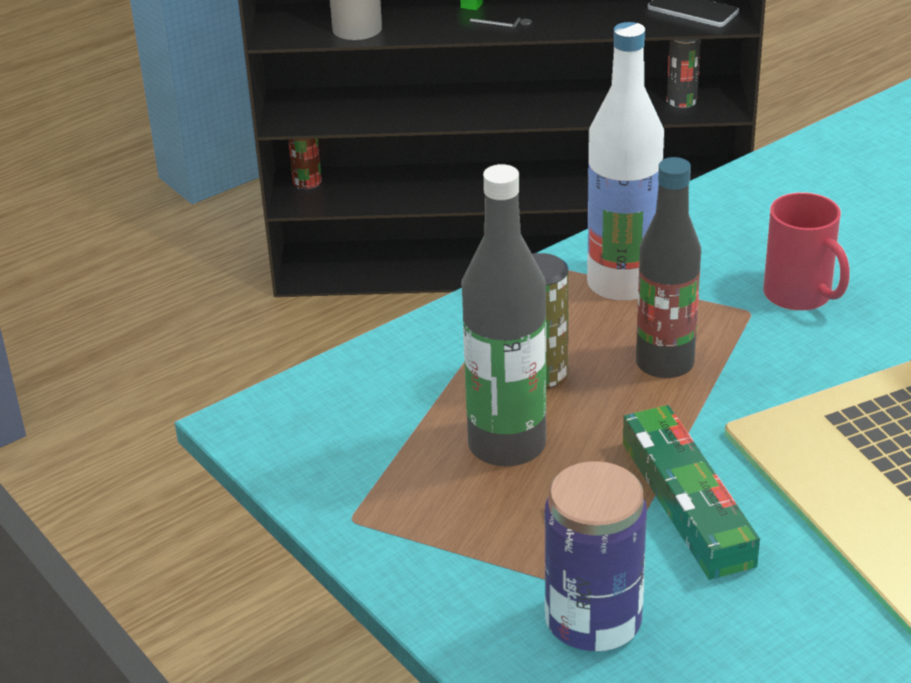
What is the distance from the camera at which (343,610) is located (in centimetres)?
254.8

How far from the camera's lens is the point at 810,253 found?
1.779 meters

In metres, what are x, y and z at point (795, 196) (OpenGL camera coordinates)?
(0.359, 0.153, -1.819)

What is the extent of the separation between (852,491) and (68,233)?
7.124 ft

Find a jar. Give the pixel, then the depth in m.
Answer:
(594, 556), 1.372 m

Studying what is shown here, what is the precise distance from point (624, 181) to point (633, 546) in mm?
500

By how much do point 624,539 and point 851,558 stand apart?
255 mm

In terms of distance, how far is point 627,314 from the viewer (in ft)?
5.993

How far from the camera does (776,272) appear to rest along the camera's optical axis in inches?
71.29

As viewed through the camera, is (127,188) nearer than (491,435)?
No

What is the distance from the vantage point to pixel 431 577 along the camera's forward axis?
1523mm

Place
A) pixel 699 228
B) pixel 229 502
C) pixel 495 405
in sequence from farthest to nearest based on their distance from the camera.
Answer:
pixel 229 502
pixel 699 228
pixel 495 405

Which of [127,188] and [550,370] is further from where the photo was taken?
[127,188]

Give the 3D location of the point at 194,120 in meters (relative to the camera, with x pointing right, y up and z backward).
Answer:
(-0.511, 0.432, -3.369)

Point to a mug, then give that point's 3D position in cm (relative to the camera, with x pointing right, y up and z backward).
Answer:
(803,252), at (36.0, 9.2, -177.8)

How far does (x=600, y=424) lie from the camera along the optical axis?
1.682m

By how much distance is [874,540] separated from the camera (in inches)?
60.00

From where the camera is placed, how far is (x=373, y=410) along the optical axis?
67.46 inches

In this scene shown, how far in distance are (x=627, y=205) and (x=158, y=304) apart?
5.231 feet
